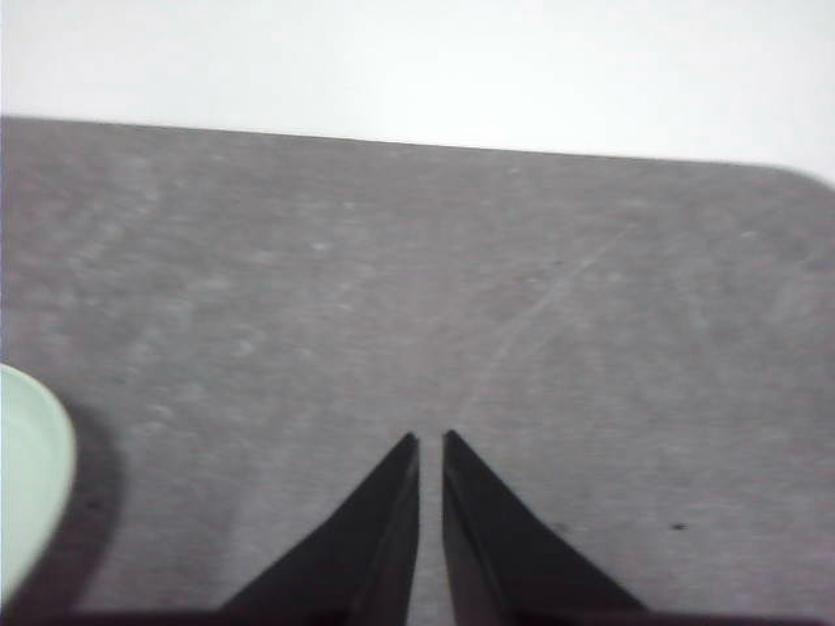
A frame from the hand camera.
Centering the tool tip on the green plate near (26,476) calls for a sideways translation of 17 cm left.
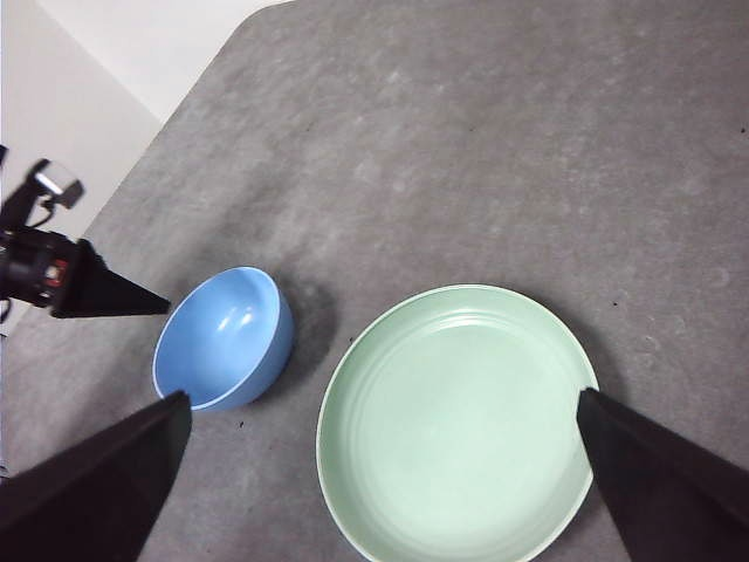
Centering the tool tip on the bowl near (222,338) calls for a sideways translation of 16 cm left.
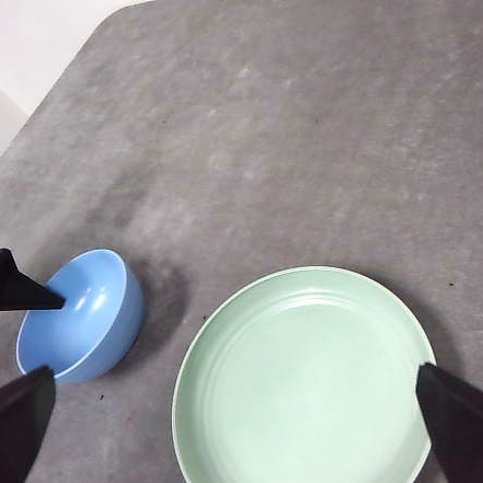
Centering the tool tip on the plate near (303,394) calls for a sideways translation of 5 cm right.
